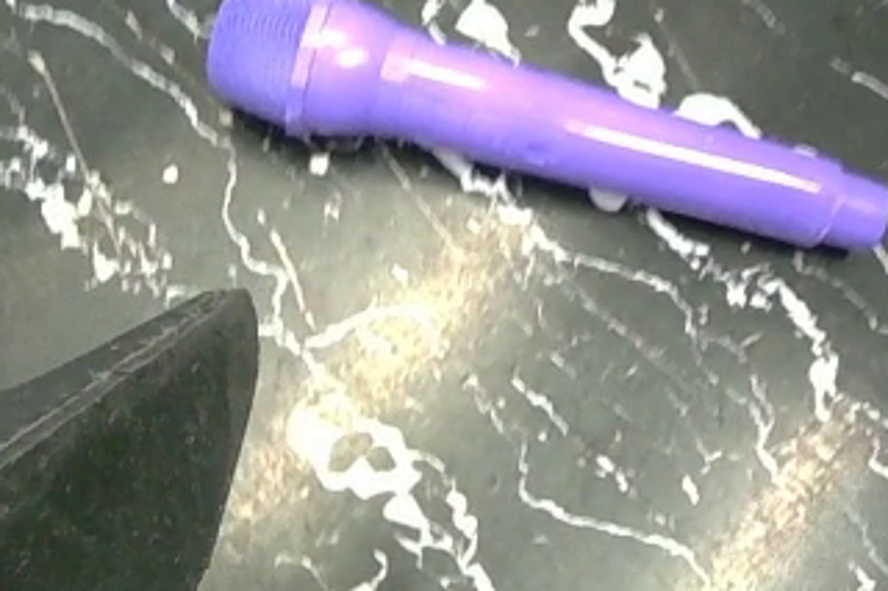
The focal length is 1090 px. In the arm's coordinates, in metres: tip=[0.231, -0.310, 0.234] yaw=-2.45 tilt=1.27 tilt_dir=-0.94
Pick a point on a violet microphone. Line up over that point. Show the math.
Violet microphone: pixel (553, 120)
Where the gripper would land: (453, 500)
Error right in the image: about 0.024 m
Error up in the image: about 0.117 m
Image right, in the arm's axes = (cos(yaw), sin(yaw)) = (cos(-2.45), sin(-2.45)) = (-0.770, -0.638)
Image up, in the arm's axes = (-sin(yaw), cos(yaw)) = (0.638, -0.770)
Move = error right * image right + error up * image up = 0.024 * (-0.770, -0.638) + 0.117 * (0.638, -0.770) = (0.056, -0.105) m
Target = tip + move = (0.231, -0.310) + (0.056, -0.105) = (0.287, -0.415) m
Distance to move = sqrt(0.056^2 + (-0.105)^2) = 0.119 m
Lined up before moving (within 0.02 m)? 0.119 >= 0.02, so no
